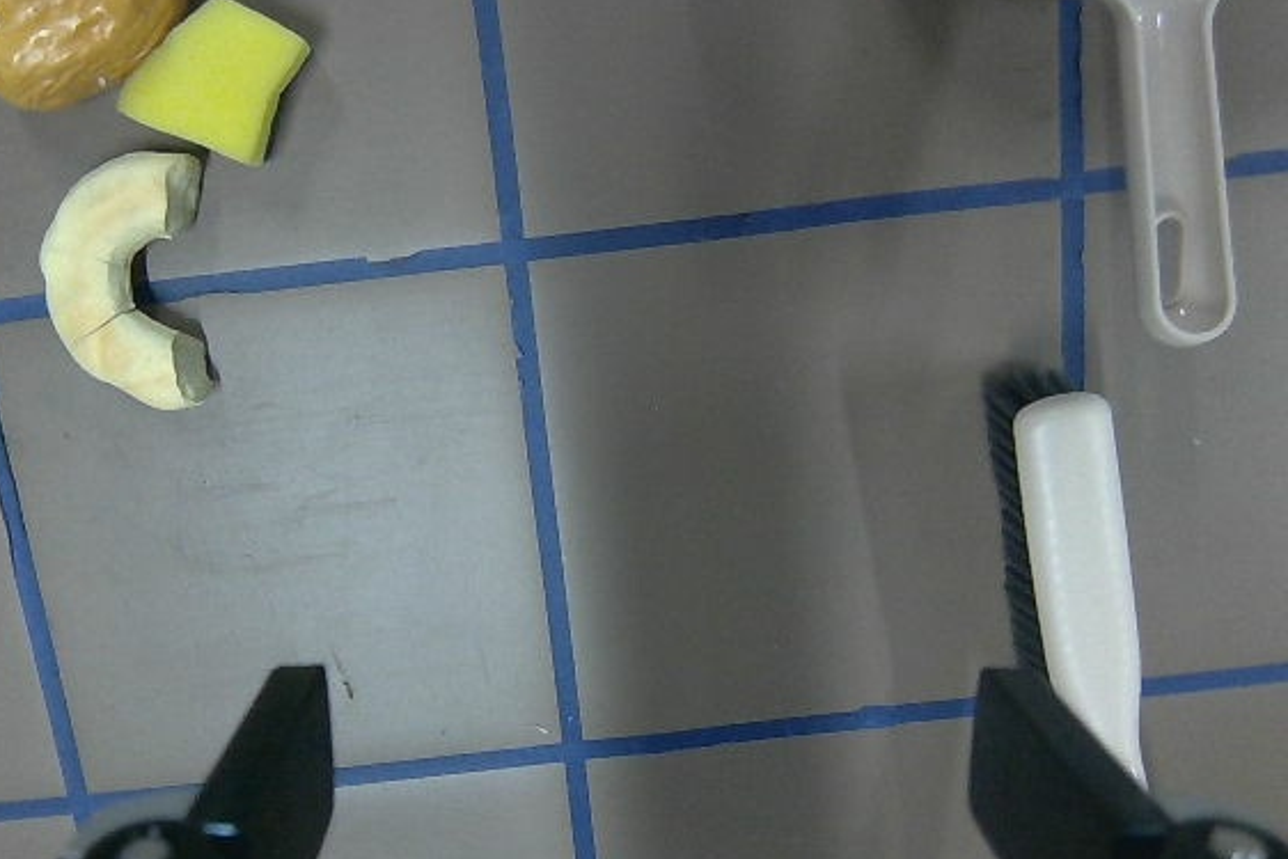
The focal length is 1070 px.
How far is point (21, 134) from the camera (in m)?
0.448
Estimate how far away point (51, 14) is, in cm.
39.1
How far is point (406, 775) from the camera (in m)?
0.512
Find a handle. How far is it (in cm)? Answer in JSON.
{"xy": [1167, 67], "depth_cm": 37.7}
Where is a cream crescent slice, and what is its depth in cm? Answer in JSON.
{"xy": [134, 200], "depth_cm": 42.8}
